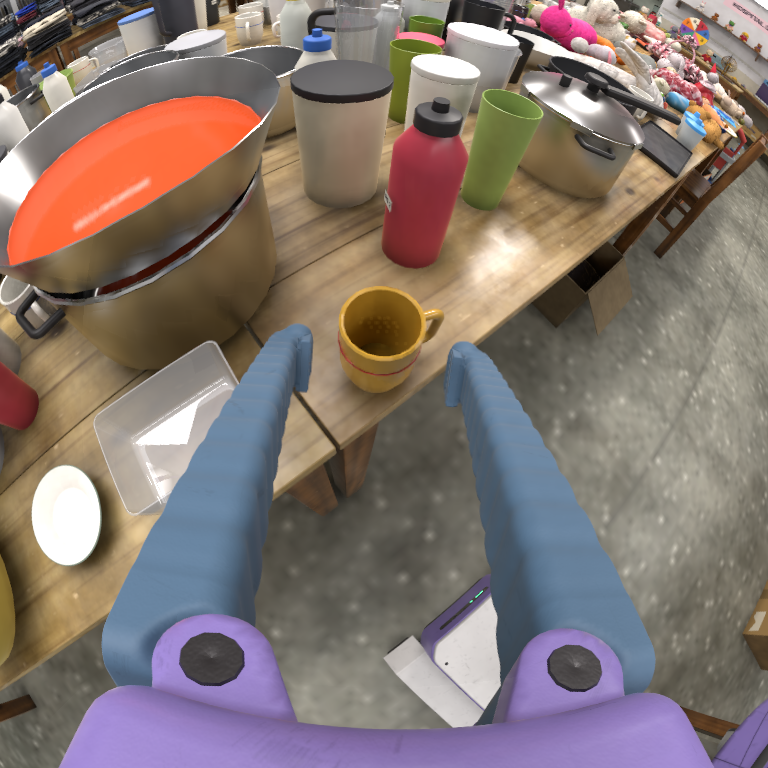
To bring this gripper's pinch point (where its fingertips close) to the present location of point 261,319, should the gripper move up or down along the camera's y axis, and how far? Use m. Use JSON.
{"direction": "up", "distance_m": 0.057}

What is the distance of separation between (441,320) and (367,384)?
9.3cm

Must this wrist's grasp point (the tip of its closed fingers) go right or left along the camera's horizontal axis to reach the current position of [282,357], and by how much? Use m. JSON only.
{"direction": "left", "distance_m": 0.055}

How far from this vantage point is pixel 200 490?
0.085 m

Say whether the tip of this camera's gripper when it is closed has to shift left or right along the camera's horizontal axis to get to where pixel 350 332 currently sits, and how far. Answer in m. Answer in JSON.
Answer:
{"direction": "left", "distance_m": 0.030}

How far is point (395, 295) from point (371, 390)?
0.316ft

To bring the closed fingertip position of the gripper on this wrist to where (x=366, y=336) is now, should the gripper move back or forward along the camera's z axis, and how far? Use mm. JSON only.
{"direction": "forward", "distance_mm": 102}

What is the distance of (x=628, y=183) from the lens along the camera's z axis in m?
0.624

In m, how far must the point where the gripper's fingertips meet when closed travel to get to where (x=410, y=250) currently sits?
0.196

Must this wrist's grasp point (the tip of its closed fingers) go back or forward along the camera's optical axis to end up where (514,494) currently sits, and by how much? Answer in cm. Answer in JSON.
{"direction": "back", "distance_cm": 19.8}

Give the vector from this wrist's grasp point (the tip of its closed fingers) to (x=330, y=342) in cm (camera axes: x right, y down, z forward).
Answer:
(-5.5, -2.9, 11.3)

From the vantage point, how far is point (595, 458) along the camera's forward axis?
1211 millimetres

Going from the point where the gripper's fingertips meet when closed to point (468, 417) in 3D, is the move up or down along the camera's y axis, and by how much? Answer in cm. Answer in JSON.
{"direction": "down", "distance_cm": 3.6}

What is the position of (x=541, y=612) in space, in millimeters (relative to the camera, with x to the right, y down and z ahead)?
(31, 45, 62)

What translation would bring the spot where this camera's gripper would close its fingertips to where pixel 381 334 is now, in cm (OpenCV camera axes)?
(0.1, -3.6, 10.3)

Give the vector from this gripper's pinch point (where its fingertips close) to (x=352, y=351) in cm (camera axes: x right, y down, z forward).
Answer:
(-2.2, -1.0, 1.3)

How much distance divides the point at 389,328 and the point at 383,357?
3.68 inches

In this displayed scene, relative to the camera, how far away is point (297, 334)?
0.280m

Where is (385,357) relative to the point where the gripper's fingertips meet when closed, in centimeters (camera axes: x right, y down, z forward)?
(0.5, -0.5, 0.8)

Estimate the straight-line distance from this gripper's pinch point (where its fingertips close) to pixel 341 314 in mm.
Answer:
57
